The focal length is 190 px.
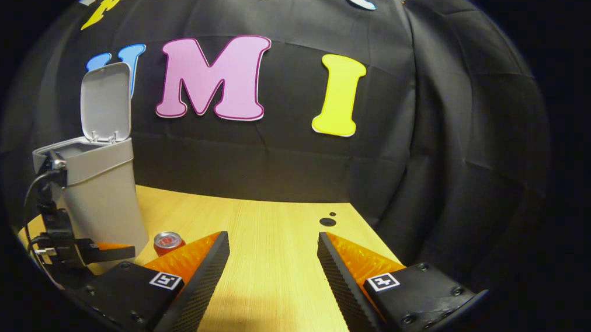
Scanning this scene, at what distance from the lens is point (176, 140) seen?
0.502 meters

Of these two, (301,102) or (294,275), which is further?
(301,102)

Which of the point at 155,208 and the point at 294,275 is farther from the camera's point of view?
the point at 155,208

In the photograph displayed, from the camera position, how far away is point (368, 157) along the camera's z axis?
0.657 metres

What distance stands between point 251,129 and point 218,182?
9.63 inches

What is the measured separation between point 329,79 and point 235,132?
1.160 feet

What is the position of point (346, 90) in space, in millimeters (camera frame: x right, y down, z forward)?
(174, -275, 545)

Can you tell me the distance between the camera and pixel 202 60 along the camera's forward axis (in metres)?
0.414

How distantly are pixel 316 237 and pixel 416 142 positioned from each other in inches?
23.01

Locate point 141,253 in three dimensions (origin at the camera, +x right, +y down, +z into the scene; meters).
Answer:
(-0.343, 0.239, 0.269)

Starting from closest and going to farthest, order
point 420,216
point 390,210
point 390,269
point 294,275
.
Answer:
point 390,269 → point 294,275 → point 420,216 → point 390,210

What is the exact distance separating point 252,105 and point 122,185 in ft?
1.360

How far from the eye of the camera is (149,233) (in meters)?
0.349

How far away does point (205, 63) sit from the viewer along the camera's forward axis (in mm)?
419

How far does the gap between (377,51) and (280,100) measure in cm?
45.4

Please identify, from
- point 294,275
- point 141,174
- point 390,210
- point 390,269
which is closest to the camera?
point 390,269

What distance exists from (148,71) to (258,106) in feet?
1.331

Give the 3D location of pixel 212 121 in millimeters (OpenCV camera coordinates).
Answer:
(-245, -153, 500)

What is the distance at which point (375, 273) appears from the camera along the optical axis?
3.23 inches

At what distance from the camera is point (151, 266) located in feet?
0.221

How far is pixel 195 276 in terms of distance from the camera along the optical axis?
7.1 centimetres

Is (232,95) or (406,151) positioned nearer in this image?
(232,95)

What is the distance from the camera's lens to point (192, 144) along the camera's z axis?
521mm
